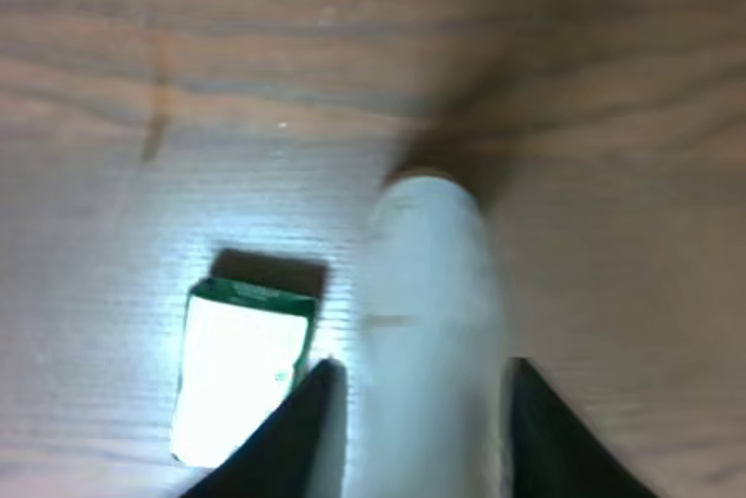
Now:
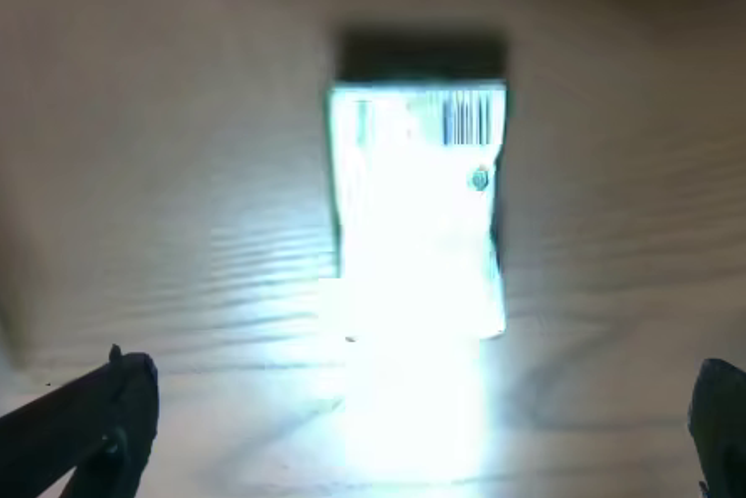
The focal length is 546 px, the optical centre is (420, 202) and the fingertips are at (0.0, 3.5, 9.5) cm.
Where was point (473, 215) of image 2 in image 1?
[273, 395]
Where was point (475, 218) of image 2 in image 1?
[273, 398]
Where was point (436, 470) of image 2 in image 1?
out of view
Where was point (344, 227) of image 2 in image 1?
[182, 382]
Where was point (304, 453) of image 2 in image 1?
out of view
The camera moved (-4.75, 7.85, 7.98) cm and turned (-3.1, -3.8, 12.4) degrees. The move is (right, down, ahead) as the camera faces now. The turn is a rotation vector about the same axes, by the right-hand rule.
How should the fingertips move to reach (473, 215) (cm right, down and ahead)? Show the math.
In image 1: (273, 395)
Lens distortion: small
Corrected for the turn = (273, 395) rotated by (3.1, 3.8, -12.4) degrees = (353, 383)
Shift in y = 383 − 215 = 168 px
Pixels from centre = 383 − 202 = 181 px
Depth = (focal length × move down − pixels from centre × move ahead) / shift = (546 × 7.85 − 181 × 7.98) / 168 = (4286.1 − 1444.38) / 168 = 2841.72 / 168 = 16.9 cm
Right of the camera = (x − centre x) × depth / focal length = (473 − 420) × 16.9 / 546 = 1.6 cm
Down from the camera = (y − centre y) × depth / focal length = (215 − 202) × 16.9 / 546 = 0.4 cm
Offset = (right, down, depth) − fingertips = (1.6, 0.4, 16.9) − (0.0, 3.5, 9.5) = (1.6, -3.1, 7.4) cm
Between the fingers? no
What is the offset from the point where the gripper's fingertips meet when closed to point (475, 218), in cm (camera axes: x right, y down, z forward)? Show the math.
In image 1: (273, 398)
Lens distortion: small
Corrected for the turn = (273, 398) rotated by (3.1, 3.8, -12.4) degrees = (354, 385)
Shift in y = 385 − 218 = 167 px
Pixels from centre = 385 − 202 = 183 px
Depth = (focal length × move down − pixels from centre × move ahead) / shift = (546 × 7.85 − 183 × 7.98) / 167 = (4286.1 − 1460.34) / 167 = 2825.76 / 167 = 16.9 cm
Right of the camera = (x − centre x) × depth / focal length = (475 − 420) × 16.9 / 546 = 1.7 cm
Down from the camera = (y − centre y) × depth / focal length = (218 − 202) × 16.9 / 546 = 0.5 cm
Offset = (right, down, depth) − fingertips = (1.7, 0.5, 16.9) − (0.0, 3.5, 9.5) = (1.7, -3.0, 7.4) cm
Between the fingers? no
